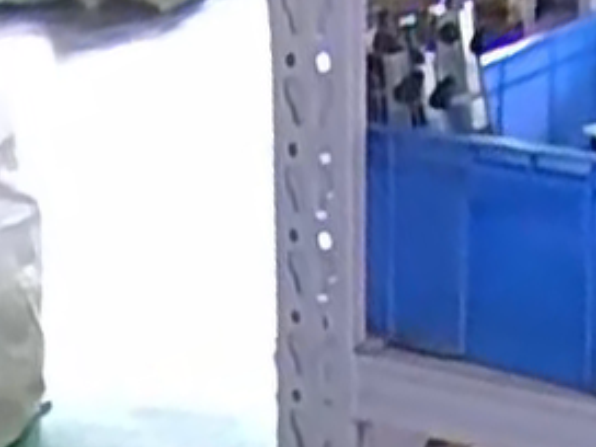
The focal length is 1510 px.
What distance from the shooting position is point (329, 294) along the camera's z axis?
4.429 ft

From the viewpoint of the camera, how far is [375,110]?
1.288 metres

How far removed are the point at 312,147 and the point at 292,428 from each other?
27.9 centimetres

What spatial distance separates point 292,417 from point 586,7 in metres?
0.634

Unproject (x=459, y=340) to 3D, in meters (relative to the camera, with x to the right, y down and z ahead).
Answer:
(0.138, 0.103, 1.340)

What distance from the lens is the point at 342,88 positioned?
127.3cm

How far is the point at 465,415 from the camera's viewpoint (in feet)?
4.515

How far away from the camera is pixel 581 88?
1.662m

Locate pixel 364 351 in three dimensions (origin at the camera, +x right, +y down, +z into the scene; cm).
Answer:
(5.9, 11.5, 136.9)

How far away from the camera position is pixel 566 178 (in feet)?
3.993

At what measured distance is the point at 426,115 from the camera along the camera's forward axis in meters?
1.344

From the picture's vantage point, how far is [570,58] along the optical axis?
1677mm

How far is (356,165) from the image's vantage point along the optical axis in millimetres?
1305

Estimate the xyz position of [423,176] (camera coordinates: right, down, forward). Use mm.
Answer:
(105, -39, 1318)
